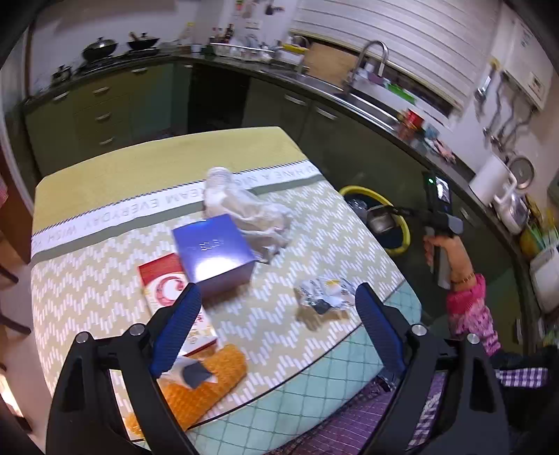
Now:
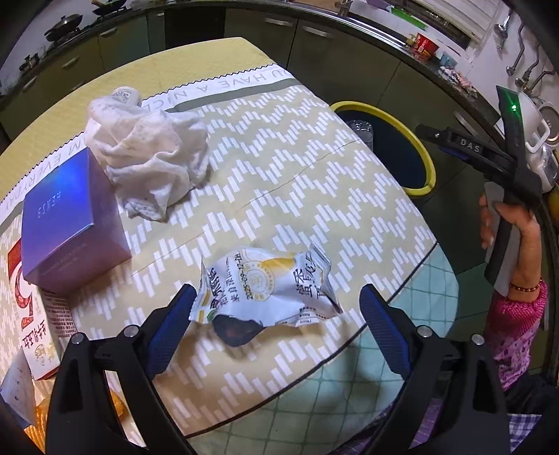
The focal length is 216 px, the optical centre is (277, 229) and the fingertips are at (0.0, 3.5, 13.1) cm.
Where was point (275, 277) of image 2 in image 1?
[332, 288]
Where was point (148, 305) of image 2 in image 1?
[264, 306]
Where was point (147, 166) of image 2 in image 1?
[267, 233]
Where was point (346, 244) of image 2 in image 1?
[355, 279]
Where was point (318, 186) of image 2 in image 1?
[340, 250]
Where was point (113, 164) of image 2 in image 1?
[240, 227]
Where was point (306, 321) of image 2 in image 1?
[344, 308]
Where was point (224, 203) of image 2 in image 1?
[298, 256]
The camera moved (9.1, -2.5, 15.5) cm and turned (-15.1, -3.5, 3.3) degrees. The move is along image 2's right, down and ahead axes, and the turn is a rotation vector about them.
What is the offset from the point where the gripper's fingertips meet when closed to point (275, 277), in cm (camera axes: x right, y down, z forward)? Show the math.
Same point in image 1: (332, 288)
Lens distortion: too large to triangulate
Estimated depth ≈ 11.1 cm
Right of the camera = (x − centre x) × depth ÷ focal length = (275 − 277) × 11.1 ÷ 216 = -0.1 cm
Down from the camera = (y − centre y) × depth ÷ focal length = (277 − 229) × 11.1 ÷ 216 = 2.5 cm
From the fingertips = (right, down, depth) − fingertips = (-0.1, 2.5, 11.1) − (0.0, 3.5, 13.1) = (-0.1, -1.0, -2.0) cm
Between the fingers? maybe
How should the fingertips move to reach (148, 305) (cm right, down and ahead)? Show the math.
Same point in image 1: (264, 306)
Lens distortion: too large to triangulate
Estimated depth ≈ 12.0 cm
Right of the camera ≈ -8.8 cm
Down from the camera ≈ 5.1 cm
From the fingertips = (right, down, depth) − fingertips = (-8.8, 5.1, 12.0) − (0.0, 3.5, 13.1) = (-8.8, 1.6, -1.1) cm
Between the fingers? no
